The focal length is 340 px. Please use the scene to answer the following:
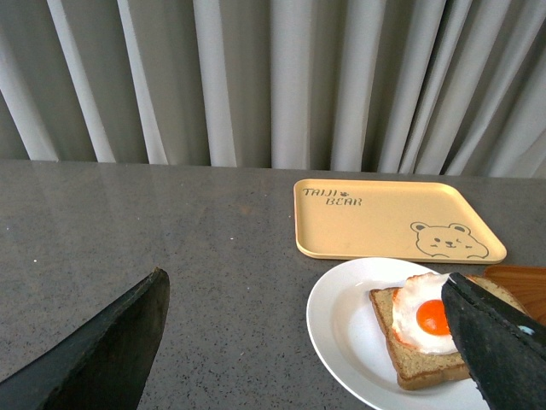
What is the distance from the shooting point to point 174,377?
32.8 centimetres

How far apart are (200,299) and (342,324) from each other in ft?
0.560

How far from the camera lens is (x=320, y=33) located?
0.591 meters

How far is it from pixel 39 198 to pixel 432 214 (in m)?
0.709

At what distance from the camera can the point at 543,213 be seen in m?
0.597

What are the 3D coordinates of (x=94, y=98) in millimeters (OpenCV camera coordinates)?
(-341, -213, 646)

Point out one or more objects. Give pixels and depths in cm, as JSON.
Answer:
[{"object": "plate", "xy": [345, 328], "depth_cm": 38.0}, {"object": "egg slice", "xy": [422, 328], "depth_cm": 32.4}]

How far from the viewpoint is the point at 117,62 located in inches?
25.18

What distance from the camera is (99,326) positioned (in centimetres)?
7.3

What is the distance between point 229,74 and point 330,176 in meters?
0.279

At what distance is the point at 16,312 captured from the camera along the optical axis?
398mm

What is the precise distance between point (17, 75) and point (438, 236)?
2.640 ft

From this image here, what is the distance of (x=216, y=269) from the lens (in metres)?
0.462

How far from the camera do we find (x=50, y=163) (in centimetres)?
75.7

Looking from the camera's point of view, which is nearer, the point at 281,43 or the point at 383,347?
the point at 383,347

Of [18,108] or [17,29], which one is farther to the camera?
[18,108]

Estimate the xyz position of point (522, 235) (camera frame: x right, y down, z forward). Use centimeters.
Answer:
(40.0, 4.1, 53.9)

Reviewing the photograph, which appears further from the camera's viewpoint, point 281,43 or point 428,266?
point 281,43
